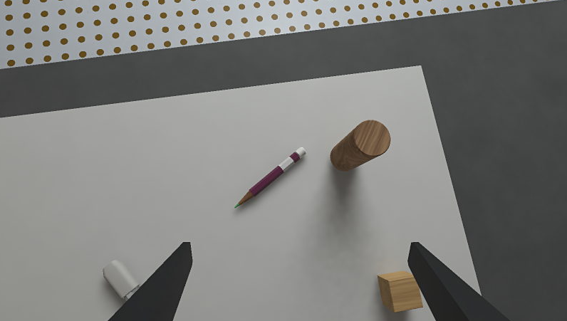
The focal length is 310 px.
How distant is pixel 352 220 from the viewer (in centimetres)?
30.7

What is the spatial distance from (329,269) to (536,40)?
1.189 ft

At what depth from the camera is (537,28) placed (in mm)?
367

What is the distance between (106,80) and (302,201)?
0.762 feet

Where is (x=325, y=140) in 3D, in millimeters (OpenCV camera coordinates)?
(44, -21, 320)

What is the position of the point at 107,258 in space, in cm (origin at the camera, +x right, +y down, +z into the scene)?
(-16.1, 9.0, 28.3)

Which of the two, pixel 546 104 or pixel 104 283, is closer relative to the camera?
pixel 104 283

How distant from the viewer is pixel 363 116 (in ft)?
1.08

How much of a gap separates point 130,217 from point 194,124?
10.7 centimetres

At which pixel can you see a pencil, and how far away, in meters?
(273, 175), 0.301 meters

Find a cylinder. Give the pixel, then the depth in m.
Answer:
(360,145), 0.237 m

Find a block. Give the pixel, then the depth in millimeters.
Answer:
(399, 291), 273 millimeters

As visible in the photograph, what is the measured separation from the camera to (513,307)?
0.31 m

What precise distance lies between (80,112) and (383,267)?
33.4cm

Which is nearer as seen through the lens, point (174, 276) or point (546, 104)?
point (174, 276)

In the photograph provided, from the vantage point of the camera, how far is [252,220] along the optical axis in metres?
0.30

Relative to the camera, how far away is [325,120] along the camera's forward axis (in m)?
0.32

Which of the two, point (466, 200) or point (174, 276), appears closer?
point (174, 276)

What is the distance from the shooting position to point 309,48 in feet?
1.11

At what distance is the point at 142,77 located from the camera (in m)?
0.32

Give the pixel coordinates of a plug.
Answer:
(120, 279)
